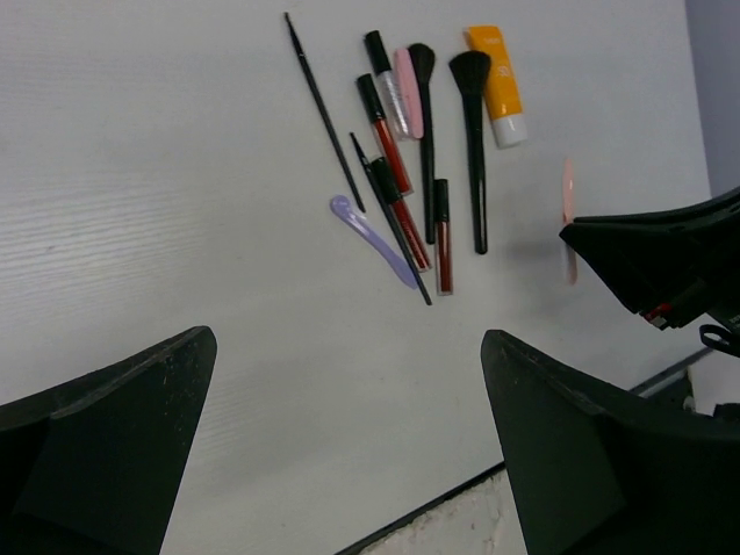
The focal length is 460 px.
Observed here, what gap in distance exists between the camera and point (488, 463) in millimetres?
427

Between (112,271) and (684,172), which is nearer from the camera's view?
(112,271)

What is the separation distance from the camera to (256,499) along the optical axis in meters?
0.319

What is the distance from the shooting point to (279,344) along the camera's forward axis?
1.090ft

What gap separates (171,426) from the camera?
4.60 inches

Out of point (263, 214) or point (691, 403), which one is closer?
point (263, 214)

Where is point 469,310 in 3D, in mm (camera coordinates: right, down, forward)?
(93, 31, 424)

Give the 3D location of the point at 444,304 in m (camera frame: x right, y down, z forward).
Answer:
(0.067, 0.025, 0.409)

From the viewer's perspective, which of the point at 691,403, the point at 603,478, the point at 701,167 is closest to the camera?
the point at 603,478

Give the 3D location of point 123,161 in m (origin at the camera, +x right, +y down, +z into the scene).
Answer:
(-0.157, -0.074, 0.286)

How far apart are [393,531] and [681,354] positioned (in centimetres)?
46.9

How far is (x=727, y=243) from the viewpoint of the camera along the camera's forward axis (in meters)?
0.267

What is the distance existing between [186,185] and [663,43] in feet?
2.128

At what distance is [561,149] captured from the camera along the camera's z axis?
19.54 inches

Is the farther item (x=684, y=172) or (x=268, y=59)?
(x=684, y=172)

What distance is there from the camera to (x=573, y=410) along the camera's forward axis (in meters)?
0.085

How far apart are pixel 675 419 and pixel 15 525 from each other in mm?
105

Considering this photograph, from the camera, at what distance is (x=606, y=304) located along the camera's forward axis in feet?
1.729

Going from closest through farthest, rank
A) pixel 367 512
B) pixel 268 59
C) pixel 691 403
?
pixel 268 59
pixel 367 512
pixel 691 403

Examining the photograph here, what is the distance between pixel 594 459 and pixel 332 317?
0.934 feet

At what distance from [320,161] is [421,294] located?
140 mm

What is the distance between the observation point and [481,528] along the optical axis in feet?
1.373

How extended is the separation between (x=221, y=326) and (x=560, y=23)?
1.589 feet
